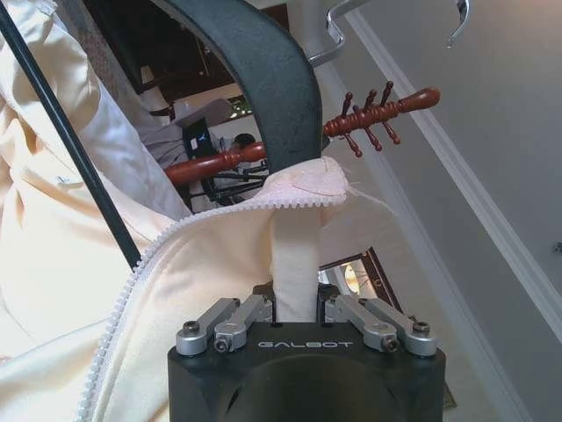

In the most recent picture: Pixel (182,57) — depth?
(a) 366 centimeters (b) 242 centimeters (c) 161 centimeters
(a) 366 centimeters
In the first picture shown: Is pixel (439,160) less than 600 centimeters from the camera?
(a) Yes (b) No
(a) Yes
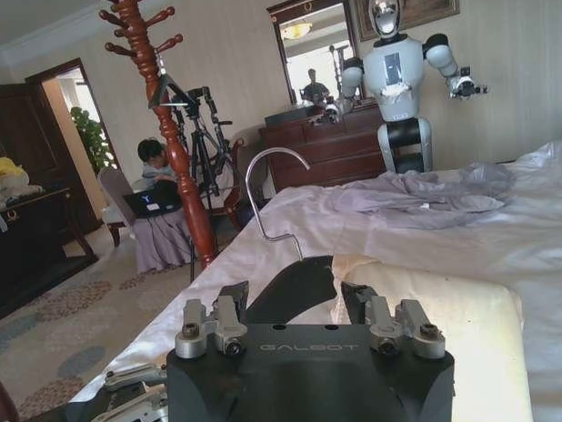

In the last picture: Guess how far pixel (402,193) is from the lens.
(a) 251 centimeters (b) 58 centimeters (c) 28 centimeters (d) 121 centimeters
(d) 121 centimeters
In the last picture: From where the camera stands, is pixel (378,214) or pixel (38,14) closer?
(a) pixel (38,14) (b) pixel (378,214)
(b) pixel (378,214)
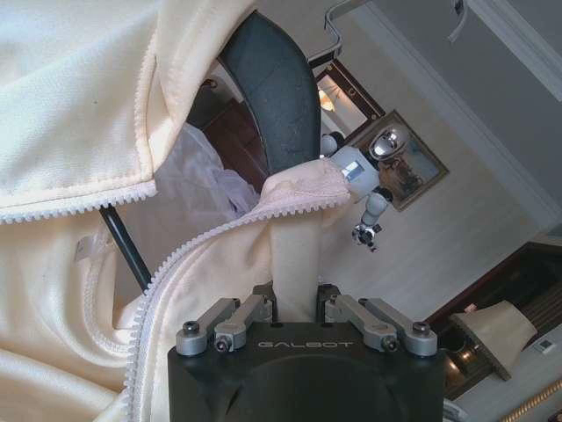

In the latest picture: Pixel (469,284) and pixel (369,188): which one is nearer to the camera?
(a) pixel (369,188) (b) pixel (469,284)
(a) pixel (369,188)
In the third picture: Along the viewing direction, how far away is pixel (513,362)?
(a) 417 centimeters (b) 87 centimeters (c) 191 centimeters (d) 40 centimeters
(c) 191 centimeters
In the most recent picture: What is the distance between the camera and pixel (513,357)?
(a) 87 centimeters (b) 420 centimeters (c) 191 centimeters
(c) 191 centimeters
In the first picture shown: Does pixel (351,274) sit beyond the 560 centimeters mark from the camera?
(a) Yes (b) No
(b) No
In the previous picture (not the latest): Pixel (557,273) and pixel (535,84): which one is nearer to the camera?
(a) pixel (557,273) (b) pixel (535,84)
(a) pixel (557,273)
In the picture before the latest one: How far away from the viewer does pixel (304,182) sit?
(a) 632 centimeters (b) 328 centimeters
(b) 328 centimeters
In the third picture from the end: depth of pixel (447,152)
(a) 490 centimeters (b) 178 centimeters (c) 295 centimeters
(c) 295 centimeters
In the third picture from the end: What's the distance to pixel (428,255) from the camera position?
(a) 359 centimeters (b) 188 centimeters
(a) 359 centimeters
